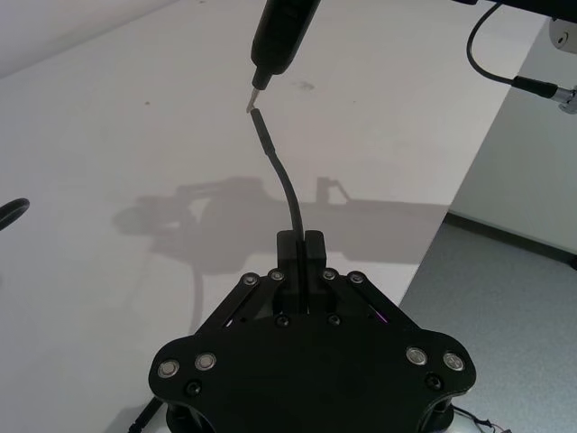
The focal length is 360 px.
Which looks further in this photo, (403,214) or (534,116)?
(534,116)

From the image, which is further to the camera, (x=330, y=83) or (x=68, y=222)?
(x=330, y=83)

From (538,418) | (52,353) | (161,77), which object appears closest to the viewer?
(52,353)

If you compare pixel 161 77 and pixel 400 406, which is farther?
pixel 161 77

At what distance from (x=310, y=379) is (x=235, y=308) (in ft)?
0.143

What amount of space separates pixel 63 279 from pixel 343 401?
28.5 centimetres

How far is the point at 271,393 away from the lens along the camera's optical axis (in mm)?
88

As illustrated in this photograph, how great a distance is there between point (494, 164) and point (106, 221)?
114.1 centimetres

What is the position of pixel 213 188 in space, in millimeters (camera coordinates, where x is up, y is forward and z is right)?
(31, 367, -77)

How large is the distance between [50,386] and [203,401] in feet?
0.698

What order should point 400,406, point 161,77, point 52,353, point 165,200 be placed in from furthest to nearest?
point 161,77 → point 165,200 → point 52,353 → point 400,406

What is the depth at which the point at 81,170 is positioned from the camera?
35.9 cm

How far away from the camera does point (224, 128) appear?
447mm

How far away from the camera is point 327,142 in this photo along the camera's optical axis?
44.7 cm

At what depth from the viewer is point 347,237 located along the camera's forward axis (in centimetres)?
34.8

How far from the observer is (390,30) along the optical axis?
656 millimetres

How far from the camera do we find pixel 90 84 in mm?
475

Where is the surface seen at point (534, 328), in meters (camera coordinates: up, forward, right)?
(-0.339, 1.075, 0.755)

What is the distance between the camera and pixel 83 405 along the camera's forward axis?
22.7cm

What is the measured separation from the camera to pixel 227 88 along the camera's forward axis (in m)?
0.519

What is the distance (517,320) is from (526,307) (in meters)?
0.071

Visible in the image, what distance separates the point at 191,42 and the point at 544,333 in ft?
4.062

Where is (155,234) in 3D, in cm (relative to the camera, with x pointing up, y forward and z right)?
(-1.5, 32.2, -12.0)
